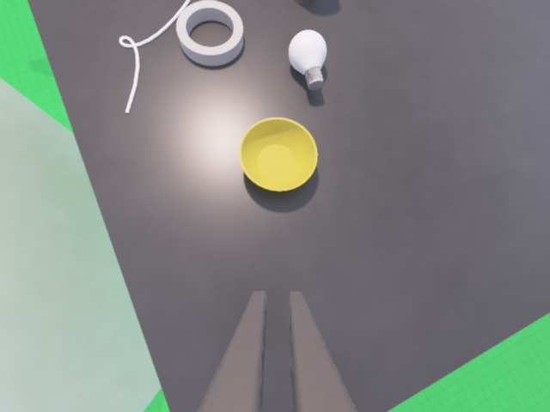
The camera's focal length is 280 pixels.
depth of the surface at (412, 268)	16.2 inches
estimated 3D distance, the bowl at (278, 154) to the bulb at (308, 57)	6.0 inches
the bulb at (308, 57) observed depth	16.5 inches
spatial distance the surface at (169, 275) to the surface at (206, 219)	3.5 inches
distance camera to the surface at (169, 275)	15.0 inches
